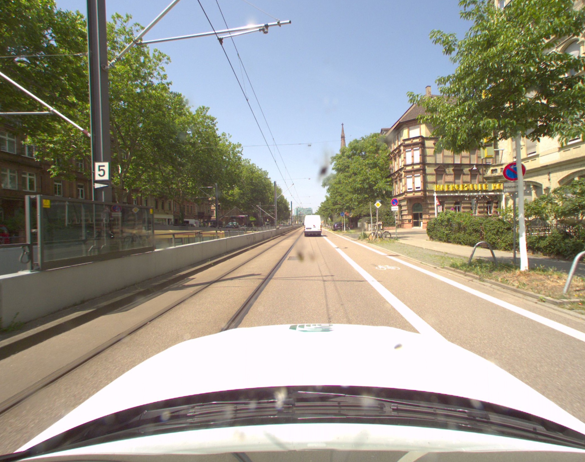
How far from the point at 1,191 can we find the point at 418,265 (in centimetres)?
3888

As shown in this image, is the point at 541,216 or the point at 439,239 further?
the point at 439,239

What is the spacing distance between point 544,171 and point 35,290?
22.7m

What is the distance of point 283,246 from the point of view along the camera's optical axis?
17.9 meters

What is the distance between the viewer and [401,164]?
131ft

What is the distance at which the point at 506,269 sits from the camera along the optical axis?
6814 millimetres

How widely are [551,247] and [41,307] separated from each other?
45.7ft

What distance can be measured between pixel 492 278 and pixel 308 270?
5.01 m

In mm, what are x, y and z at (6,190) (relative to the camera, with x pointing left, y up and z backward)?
(28974, 4143, -28828)

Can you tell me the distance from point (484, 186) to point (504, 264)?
1382 centimetres

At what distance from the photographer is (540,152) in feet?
51.0

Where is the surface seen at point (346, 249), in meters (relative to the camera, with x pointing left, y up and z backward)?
(-3.12, -1.06, -15.43)

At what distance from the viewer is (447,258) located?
1022 cm

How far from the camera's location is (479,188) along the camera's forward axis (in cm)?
1792

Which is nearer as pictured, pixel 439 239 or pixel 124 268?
pixel 124 268

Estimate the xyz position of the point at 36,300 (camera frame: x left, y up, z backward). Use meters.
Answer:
(3.96, -1.07, -4.44)

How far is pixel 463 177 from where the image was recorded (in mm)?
37250

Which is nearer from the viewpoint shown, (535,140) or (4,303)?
(4,303)

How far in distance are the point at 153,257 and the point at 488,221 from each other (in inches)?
538

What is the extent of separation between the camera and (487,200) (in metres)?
37.9

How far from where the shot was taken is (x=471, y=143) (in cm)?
660

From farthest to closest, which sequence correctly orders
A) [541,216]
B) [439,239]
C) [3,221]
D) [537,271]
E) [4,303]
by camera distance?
[3,221] → [439,239] → [541,216] → [537,271] → [4,303]

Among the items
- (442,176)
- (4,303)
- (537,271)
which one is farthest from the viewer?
(442,176)
